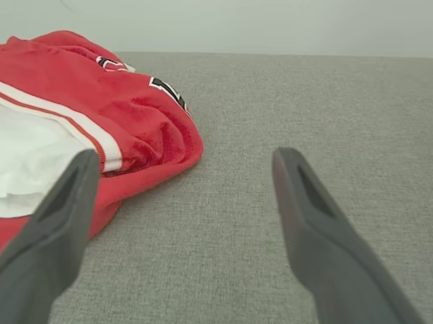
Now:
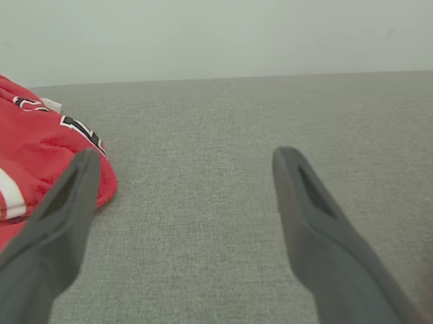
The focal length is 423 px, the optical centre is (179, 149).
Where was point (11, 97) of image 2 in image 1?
[94, 56]
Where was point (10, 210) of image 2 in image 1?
[108, 163]
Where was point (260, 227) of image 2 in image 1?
[352, 201]
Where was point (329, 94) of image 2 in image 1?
[410, 76]
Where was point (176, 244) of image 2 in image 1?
[266, 210]
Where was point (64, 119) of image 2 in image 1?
[152, 80]
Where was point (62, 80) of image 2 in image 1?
[122, 47]
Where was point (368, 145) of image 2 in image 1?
out of view
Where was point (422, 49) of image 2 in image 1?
out of view
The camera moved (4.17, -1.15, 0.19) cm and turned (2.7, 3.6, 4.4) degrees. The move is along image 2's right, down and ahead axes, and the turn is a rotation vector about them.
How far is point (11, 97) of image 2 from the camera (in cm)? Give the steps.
In image 1: (94, 56)
Lens distortion: small
Without the rotation = (94, 56) rotated by (-2.7, -3.6, -4.4) degrees = (61, 83)
Disparity in x = 61 − 11 = 50 px
Pixels from centre = 61 − 179 = -118 px
Depth = (focal length × move right − pixels from centre × move ahead) / disparity = (423 × 4.17 − (-118) × 0.19) / 50 = (1763.91 − (-22.42)) / 50 = 1786.33 / 50 = 35.7 cm
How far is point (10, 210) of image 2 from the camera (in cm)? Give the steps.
In image 1: (108, 163)
Lens distortion: small
Without the rotation = (108, 163) rotated by (-2.7, -3.6, -4.4) degrees = (82, 190)
Disparity in x = 82 − 10 = 72 px
Pixels from centre = 82 − 179 = -97 px
Depth = (focal length × move right − pixels from centre × move ahead) / disparity = (423 × 4.17 − (-97) × 0.19) / 72 = (1763.91 − (-18.43)) / 72 = 1782.34 / 72 = 24.8 cm
